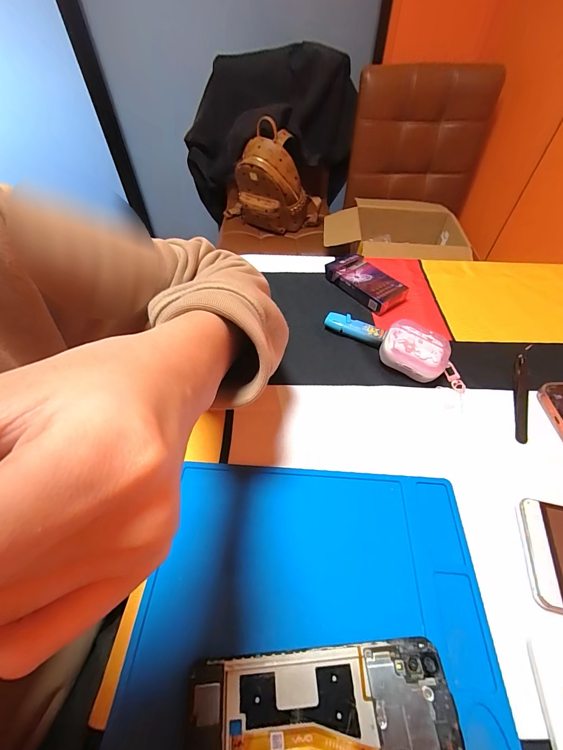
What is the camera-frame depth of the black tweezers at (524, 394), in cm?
32.1
